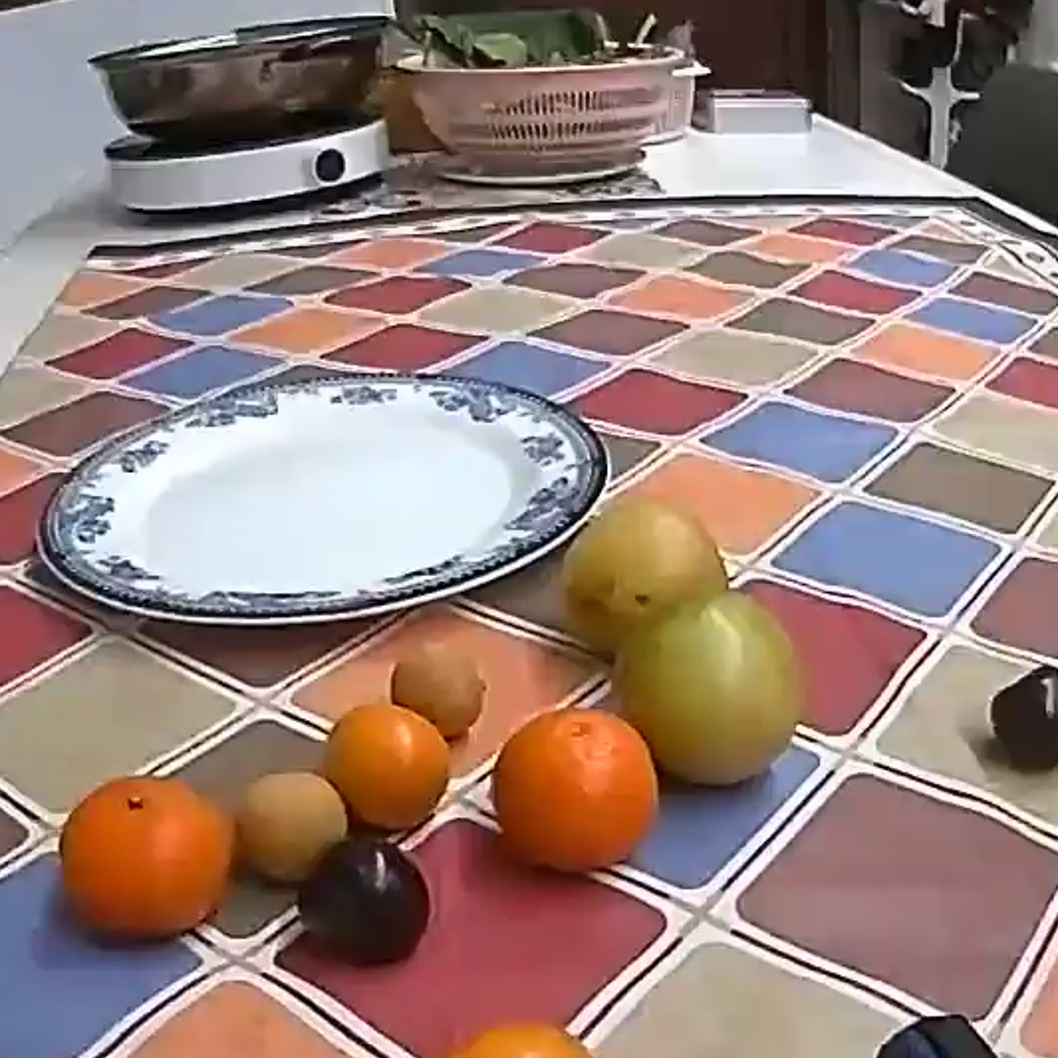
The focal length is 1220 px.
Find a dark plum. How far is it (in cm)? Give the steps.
Position in the image: (362, 900)
Edges: (325, 953), (414, 854)
Size in pixels = sqrt((414 - 325)^2 + (953 - 854)^2) = 133 px
Physical size: about 3.0 cm
Depth = focal length * physical size / size in pixels = 1220 * 3.0 / 133 = 27.5 cm
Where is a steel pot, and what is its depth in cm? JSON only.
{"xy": [249, 126], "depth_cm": 93.7}
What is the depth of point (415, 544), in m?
0.44
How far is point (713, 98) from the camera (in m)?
1.16
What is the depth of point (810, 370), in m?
0.56
